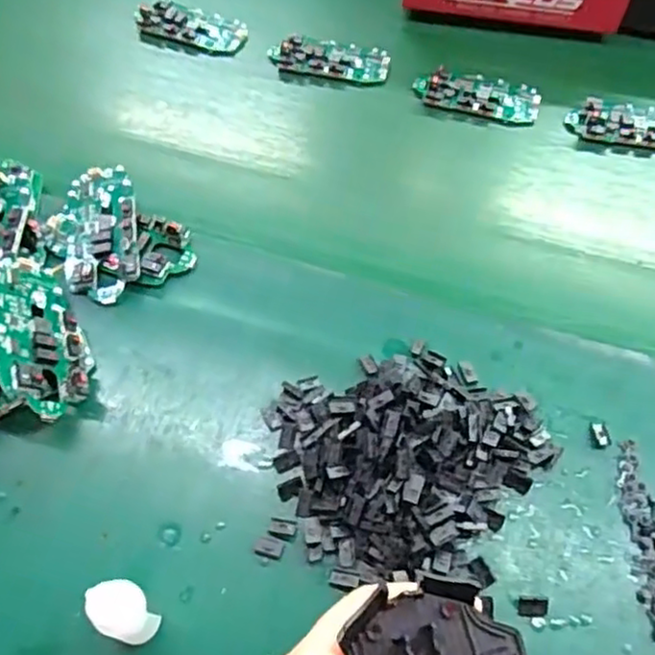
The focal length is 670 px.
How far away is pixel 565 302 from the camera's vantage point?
41.9 cm

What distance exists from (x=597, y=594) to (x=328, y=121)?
37.4 centimetres

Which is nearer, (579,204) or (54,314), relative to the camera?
(54,314)

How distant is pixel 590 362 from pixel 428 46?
0.319 m

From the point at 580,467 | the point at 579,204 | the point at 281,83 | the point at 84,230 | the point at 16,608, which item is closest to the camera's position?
the point at 16,608

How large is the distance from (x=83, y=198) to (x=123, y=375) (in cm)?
13.2

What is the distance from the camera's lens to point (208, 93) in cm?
53.0

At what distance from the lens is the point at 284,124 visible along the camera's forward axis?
1.698 ft

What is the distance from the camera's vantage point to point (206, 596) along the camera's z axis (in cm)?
32.1

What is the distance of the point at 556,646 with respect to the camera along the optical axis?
31.2 cm

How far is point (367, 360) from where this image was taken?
0.388 metres

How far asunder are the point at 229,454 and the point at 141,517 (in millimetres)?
54

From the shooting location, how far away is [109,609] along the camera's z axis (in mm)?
272

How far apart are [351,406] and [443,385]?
0.054m

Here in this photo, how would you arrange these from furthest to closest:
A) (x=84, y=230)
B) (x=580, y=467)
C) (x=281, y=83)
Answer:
(x=281, y=83) > (x=84, y=230) > (x=580, y=467)

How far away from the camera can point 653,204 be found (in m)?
0.476

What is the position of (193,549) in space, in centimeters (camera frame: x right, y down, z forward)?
(-6.7, 11.1, 33.2)

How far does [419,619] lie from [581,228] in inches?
11.85

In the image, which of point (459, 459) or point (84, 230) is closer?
point (459, 459)

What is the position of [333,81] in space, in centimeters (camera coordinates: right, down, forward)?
(0.5, -20.1, 54.1)

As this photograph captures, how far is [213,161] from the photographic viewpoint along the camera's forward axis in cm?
48.8

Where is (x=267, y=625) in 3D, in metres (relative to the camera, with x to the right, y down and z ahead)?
(-0.029, 0.142, 0.317)

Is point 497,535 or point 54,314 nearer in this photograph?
point 497,535
